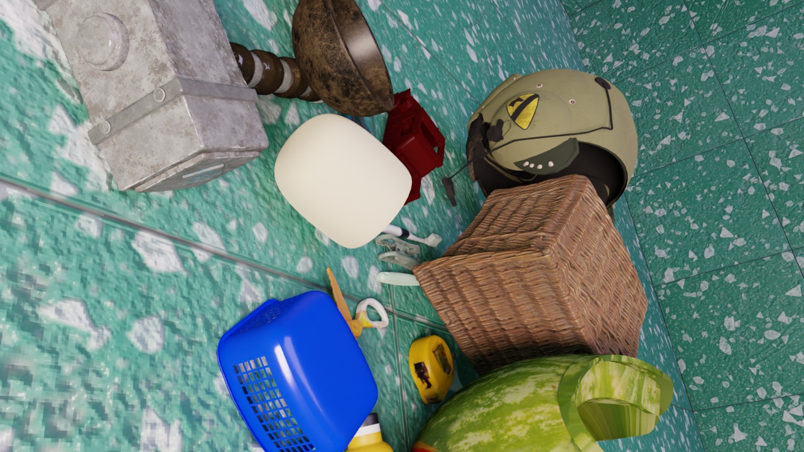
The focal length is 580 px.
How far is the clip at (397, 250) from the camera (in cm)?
64.4
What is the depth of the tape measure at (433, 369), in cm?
62.0
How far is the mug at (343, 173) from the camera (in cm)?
52.3
